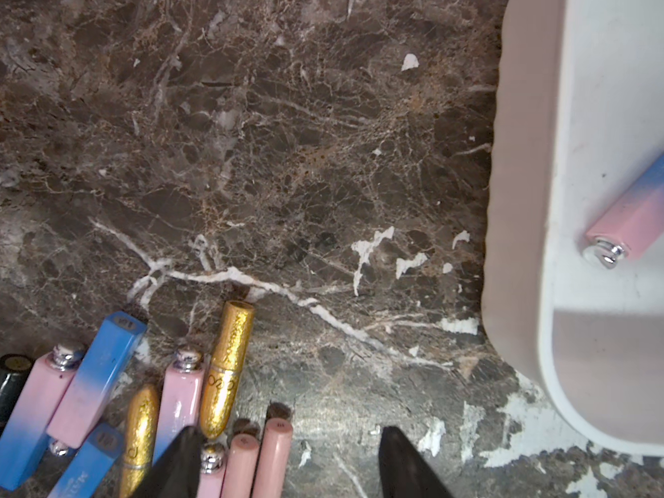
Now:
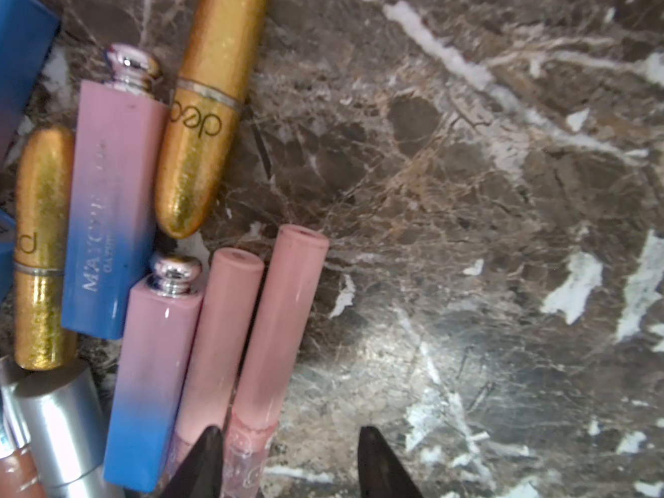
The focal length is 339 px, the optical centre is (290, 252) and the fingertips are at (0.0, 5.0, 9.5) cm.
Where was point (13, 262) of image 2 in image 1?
[122, 462]
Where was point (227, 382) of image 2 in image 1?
out of view
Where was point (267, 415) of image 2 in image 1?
out of view
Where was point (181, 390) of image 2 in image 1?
out of view
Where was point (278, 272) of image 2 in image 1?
[267, 451]
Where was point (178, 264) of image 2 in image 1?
[212, 452]
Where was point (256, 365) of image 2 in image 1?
out of view
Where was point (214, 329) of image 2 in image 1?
[232, 488]
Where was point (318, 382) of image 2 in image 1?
out of view
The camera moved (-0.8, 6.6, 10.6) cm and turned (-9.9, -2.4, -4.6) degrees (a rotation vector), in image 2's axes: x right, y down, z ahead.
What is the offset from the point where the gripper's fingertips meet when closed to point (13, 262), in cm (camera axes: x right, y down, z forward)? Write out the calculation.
In image 1: (122, 462)
Lens distortion: small
Without the rotation = (122, 462) rotated by (9.9, 2.4, 4.6) degrees = (140, 373)
Disparity in x = 140 − 13 = 127 px
Pixels from centre = 140 − 290 = -150 px
Depth = (focal length × move right − pixels from centre × move ahead) / disparity = (339 × (-0.8) − (-150) × 10.6) / 127 = (-271.2 − (-1590)) / 127 = 1318.8 / 127 = 10.4 cm
Right of the camera = (x − centre x) × depth / focal length = (13 − 290) × 10.4 / 339 = -8.5 cm
Down from the camera = (y − centre y) × depth / focal length = (262 − 252) × 10.4 / 339 = 0.3 cm
Offset = (right, down, depth) − fingertips = (-8.5, 0.3, 10.4) − (0.0, 5.0, 9.5) = (-8.5, -4.7, 0.9) cm
Between the fingers? no
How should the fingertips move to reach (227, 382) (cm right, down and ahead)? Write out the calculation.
In image 1: out of view, so can't triangulate
Depth by eye ≈ 11.5 cm
Right of the camera ≈ -2.1 cm
Down from the camera ≈ 4.1 cm
Offset = (right, down, depth) − fingertips = (-2.1, 4.1, 11.5) − (0.0, 5.0, 9.5) = (-2.1, -0.9, 2.0) cm
Between the fingers? no
